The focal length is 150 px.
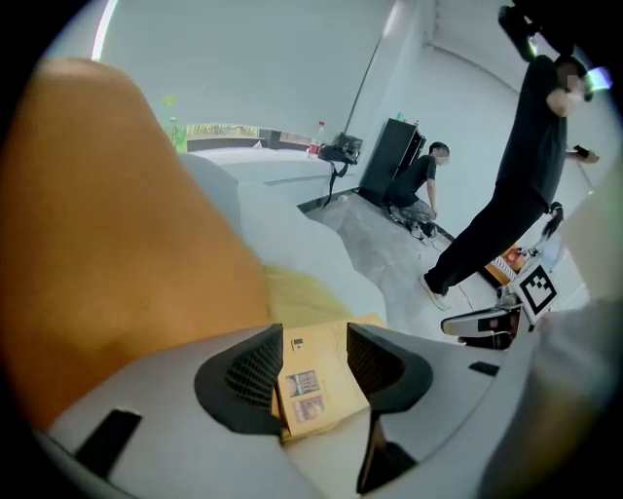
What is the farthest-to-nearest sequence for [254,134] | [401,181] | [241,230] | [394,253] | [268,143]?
[401,181] → [394,253] → [268,143] → [254,134] → [241,230]

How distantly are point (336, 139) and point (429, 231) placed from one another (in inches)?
52.21

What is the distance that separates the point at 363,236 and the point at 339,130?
39.44 inches

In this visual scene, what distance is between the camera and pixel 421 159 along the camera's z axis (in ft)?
3.576

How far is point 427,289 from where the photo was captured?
798mm

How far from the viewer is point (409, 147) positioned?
1.355m

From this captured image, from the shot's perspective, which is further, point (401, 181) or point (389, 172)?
point (389, 172)

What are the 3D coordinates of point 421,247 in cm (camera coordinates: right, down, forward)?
(103.1, -4.9, 122.6)

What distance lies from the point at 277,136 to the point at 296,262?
78.0cm

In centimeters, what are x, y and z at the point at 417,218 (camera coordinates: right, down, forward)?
(106.6, -34.3, 131.2)

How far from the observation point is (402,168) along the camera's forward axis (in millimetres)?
1470

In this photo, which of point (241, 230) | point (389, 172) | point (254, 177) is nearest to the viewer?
point (241, 230)

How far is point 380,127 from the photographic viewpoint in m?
1.215

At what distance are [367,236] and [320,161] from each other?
2.015ft

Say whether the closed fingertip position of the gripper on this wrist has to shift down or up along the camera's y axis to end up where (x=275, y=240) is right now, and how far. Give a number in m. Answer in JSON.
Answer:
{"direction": "up", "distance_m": 0.086}

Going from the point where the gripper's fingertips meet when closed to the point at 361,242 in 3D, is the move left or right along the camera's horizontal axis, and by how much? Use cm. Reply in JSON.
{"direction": "right", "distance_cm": 32.2}

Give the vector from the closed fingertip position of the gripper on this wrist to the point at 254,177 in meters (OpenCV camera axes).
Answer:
(-0.239, -0.347, 0.413)

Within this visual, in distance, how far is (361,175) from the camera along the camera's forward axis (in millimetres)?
1660

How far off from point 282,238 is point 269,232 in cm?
4.1

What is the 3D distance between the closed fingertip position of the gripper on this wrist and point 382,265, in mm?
851

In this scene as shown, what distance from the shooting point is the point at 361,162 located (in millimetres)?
1396

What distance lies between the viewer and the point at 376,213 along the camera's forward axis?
1.466 meters

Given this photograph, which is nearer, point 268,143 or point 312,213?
point 268,143

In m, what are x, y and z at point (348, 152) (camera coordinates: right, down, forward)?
(0.305, -0.850, 1.099)

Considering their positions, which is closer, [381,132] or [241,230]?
[241,230]

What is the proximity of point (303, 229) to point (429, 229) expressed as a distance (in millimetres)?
1580

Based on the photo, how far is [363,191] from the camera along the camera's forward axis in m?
1.765
